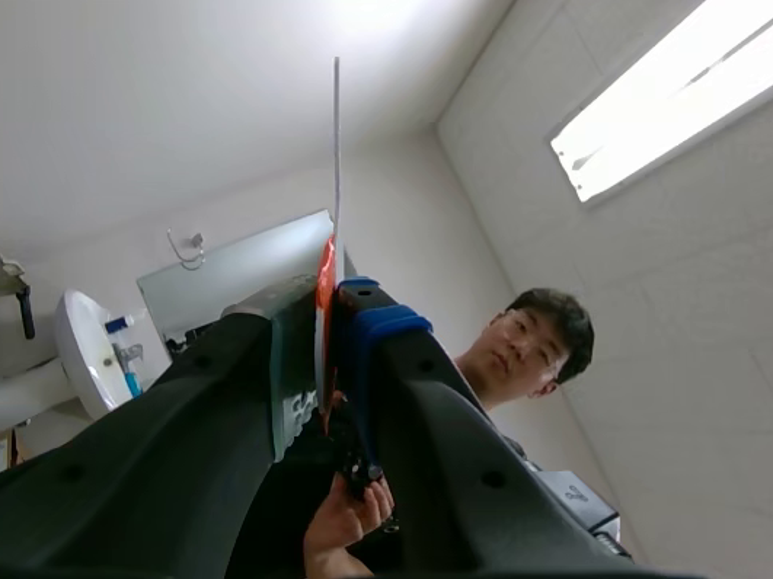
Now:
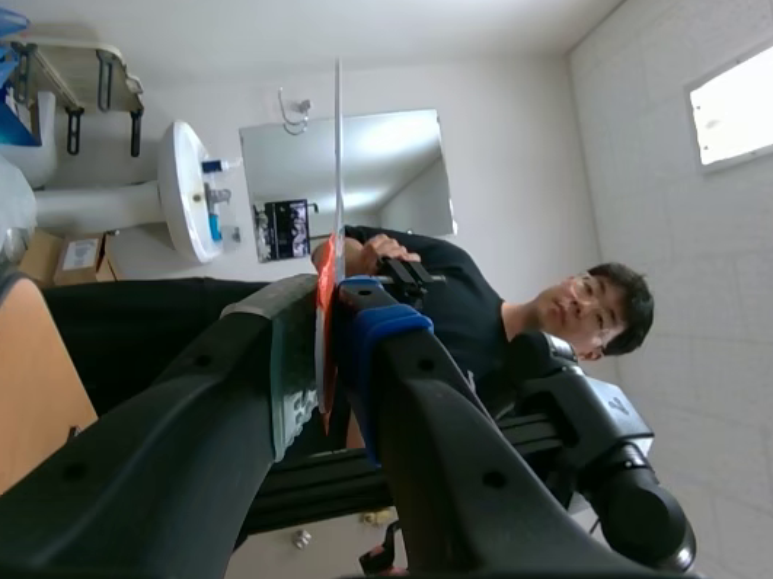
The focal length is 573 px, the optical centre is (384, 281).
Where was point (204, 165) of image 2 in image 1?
[108, 326]
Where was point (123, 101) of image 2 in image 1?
[4, 287]
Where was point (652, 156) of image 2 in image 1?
[536, 203]
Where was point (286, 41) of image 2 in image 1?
[161, 186]
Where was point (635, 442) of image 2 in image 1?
[604, 530]
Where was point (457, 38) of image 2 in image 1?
[327, 141]
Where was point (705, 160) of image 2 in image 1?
[582, 198]
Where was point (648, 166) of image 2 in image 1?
[535, 213]
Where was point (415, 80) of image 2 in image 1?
[298, 188]
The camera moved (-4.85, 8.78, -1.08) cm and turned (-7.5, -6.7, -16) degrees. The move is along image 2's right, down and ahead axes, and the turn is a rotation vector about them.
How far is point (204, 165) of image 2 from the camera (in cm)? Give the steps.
In image 1: (108, 326)
Lens distortion: small
Without the rotation = (108, 326) rotated by (7.5, 6.7, 16) degrees = (193, 186)
Shift in y = 186 - 165 = 21 px
Pixels from centre = 186 - 281 = -95 px
Depth = (focal length × move down - pixels from centre × move ahead) / shift = (573 × 8.78 - (-95) × (-1.08)) / 21 = (5030.94 - 102.6) / 21 = 4928.34 / 21 = 234.7 cm
